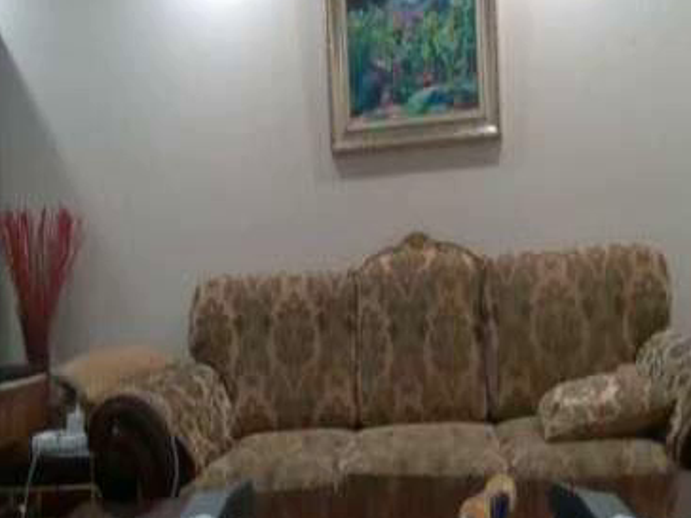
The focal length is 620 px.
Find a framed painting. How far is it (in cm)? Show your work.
Position in the image: (410, 19)
Edge pixels: (329, 55), (496, 46)
Size in pixels = √((496 − 329)² + (55 − 46)²) = 167 px
True size ≈ 77.8 cm
Distance = focal length × true size ÷ size in pixels = 620 × 77.8 ÷ 167 = 288.8 cm
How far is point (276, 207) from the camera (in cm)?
297.7
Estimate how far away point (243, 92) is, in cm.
298.5
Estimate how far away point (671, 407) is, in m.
1.979
